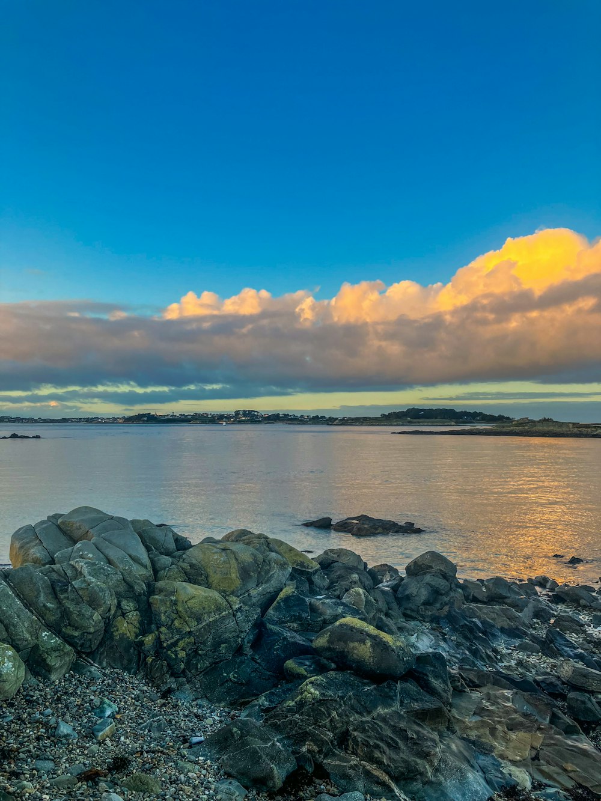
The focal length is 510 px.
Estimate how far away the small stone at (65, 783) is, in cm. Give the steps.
Endpoints: (50, 782), (78, 781)
Physical size ≈ 35.8 cm
Size in the image = √((78 − 50)² + (782 − 781)²) = 28 px
Distance from the camera = focal length × physical size ÷ size in the image = 510 × 35.8 ÷ 28 = 652.1 cm
